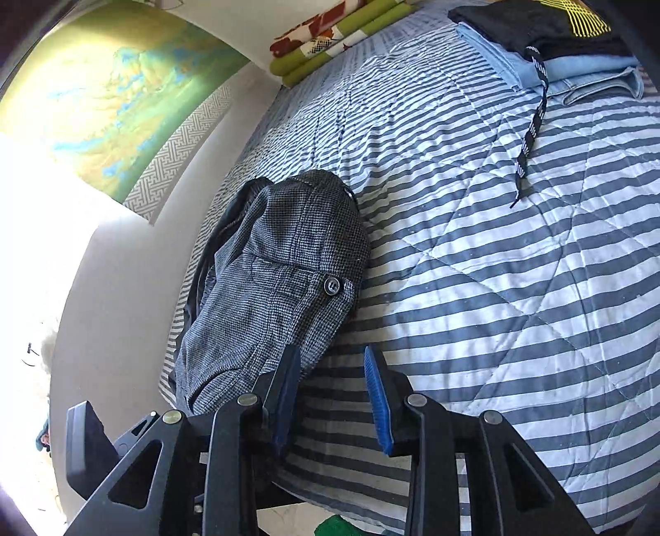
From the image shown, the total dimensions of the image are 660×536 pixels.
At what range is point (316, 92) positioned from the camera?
754mm

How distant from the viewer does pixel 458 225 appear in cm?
19.7

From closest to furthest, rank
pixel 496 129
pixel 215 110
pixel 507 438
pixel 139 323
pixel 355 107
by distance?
pixel 507 438 → pixel 496 129 → pixel 355 107 → pixel 139 323 → pixel 215 110

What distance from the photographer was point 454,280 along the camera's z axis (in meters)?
0.184

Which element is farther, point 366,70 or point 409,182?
point 366,70

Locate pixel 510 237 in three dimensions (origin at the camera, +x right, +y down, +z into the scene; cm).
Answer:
(14.0, -3.8, 16.0)

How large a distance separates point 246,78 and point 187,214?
4.008 feet

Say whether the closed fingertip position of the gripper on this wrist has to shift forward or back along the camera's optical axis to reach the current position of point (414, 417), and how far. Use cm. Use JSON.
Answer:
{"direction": "back", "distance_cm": 5.0}

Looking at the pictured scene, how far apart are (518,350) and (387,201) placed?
204mm

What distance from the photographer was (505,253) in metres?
0.159

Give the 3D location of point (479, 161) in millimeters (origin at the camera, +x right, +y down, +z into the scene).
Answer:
(149, -126, 200)

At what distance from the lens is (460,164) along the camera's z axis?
0.215 metres

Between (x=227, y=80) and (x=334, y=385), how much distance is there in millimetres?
1792

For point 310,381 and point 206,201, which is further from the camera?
point 206,201

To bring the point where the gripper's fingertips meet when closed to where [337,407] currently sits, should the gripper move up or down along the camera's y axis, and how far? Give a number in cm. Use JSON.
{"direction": "down", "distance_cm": 7.3}

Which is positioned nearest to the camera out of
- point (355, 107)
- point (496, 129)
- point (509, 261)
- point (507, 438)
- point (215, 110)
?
point (507, 438)

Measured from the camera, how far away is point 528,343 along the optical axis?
12.6 centimetres

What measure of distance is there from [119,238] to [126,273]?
13.1 cm

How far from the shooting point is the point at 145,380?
664 mm

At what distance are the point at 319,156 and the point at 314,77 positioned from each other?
96.3 cm

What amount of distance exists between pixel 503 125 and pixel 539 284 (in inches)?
7.33

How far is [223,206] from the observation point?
80.2 cm

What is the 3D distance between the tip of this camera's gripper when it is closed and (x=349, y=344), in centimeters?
10.4

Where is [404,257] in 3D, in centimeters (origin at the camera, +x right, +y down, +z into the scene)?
(6.8, -2.6, 22.5)

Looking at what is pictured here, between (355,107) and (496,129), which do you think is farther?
(355,107)

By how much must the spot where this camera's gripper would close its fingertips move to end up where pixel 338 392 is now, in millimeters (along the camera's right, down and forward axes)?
(6, 60, 87)

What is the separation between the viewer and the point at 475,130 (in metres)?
0.213
